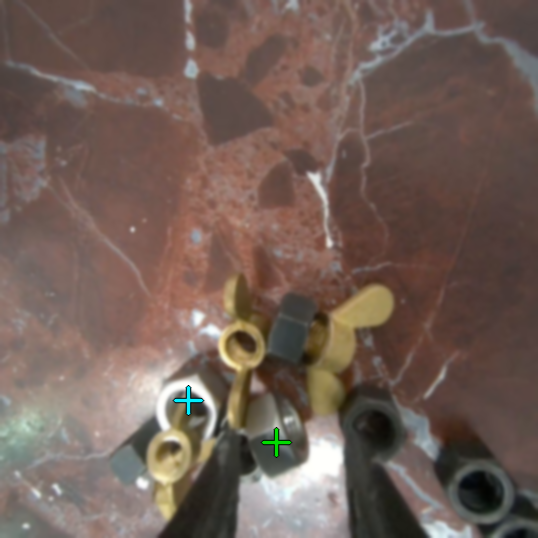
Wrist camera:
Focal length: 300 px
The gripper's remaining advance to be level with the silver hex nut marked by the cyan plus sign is 0.017 metres.
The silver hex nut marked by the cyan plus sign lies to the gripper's left.
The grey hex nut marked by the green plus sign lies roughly 0.005 metres from the fingertips.
